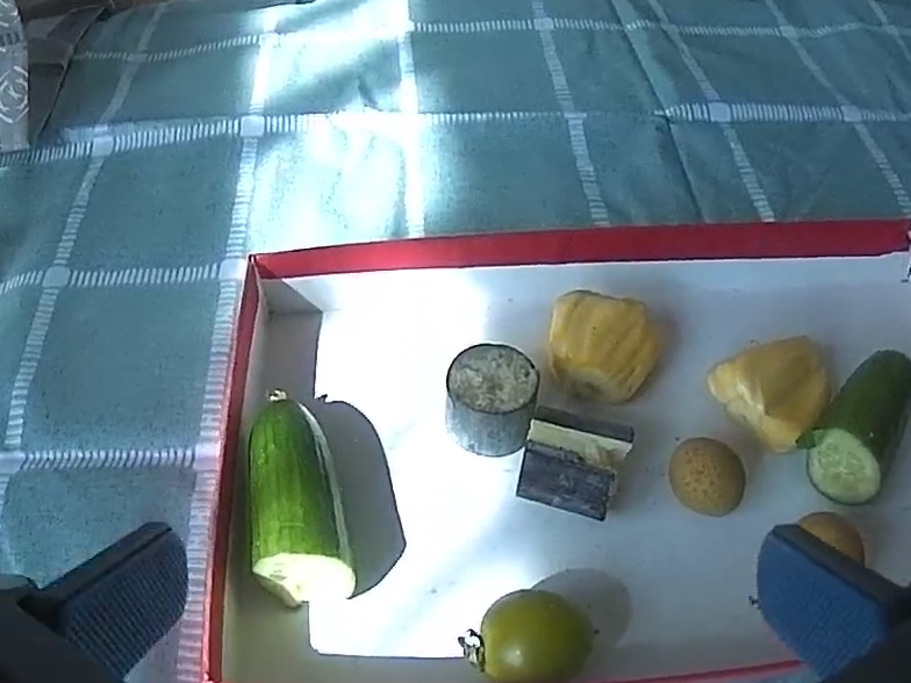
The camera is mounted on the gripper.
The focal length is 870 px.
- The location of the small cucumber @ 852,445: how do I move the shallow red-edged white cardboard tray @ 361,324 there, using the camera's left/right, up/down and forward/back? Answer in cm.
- Right by 18.8 cm; down by 4.4 cm; back by 7.4 cm
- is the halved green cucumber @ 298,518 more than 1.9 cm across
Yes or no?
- Yes
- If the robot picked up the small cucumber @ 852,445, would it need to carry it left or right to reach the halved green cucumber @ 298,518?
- Left
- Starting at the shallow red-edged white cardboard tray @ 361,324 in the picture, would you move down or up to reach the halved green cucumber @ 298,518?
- Down
